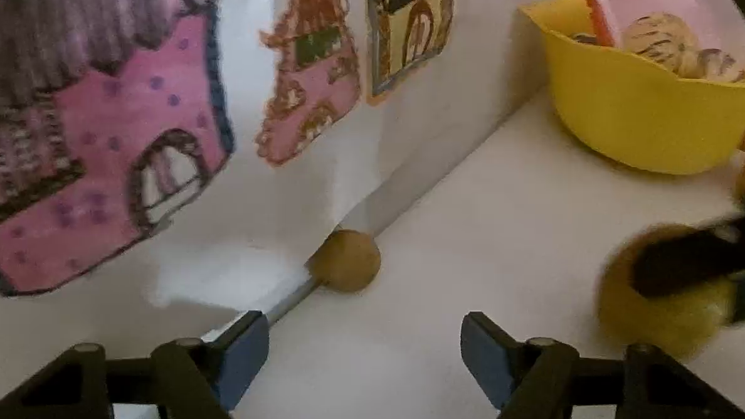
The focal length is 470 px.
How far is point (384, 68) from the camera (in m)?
0.173
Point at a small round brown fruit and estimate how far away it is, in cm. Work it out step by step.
Location: (348, 260)
Opposite edges: (326, 287), (369, 236)
Apparent size = √((369 − 326)² + (287 − 236)²) = 67 px
Actual size ≈ 2.9 cm
Depth = focal length × actual size ÷ apparent size = 470 × 2.9 ÷ 67 = 20.3 cm
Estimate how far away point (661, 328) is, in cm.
12.6
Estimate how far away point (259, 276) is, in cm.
15.0
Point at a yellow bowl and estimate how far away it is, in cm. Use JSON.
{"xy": [651, 118], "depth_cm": 25.4}
